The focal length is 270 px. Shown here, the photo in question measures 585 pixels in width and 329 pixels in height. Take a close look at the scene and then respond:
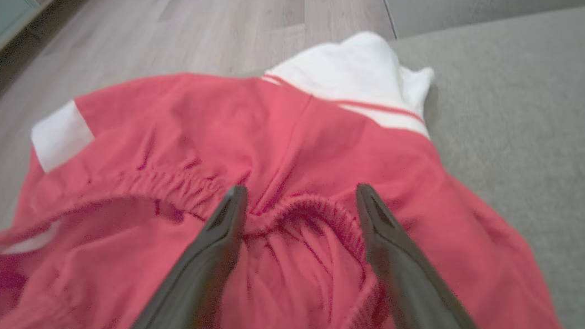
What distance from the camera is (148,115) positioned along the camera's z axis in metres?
0.151

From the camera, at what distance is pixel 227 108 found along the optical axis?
14.6 cm

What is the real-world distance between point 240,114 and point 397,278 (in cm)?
10.6

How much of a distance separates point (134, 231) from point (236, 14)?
1265 millimetres

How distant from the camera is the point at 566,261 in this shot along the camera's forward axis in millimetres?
98

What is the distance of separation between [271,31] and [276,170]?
103.9 centimetres

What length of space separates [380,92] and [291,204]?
0.082 meters

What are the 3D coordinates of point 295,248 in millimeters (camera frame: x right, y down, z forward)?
(1, 32, 104)

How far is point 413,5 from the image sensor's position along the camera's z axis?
467 mm

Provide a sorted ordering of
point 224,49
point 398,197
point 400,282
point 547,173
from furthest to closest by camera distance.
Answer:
point 224,49 > point 547,173 > point 398,197 > point 400,282

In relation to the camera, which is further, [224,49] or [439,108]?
[224,49]

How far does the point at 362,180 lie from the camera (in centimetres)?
11.2

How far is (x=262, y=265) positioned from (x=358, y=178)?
0.052 metres

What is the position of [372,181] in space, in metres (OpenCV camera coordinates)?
(0.033, 0.007, 0.110)

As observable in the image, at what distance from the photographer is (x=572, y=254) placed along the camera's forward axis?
9.9cm

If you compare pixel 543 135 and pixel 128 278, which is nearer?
pixel 128 278

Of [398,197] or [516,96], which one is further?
[516,96]

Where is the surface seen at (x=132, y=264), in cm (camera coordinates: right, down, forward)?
(-6.6, 4.2, 11.2)

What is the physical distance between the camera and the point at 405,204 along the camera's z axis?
0.098 meters

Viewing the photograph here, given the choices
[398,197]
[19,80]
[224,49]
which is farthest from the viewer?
[19,80]

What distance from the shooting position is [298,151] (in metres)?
0.118

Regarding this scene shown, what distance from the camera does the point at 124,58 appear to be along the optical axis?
119.0 centimetres

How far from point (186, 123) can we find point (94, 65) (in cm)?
144.1
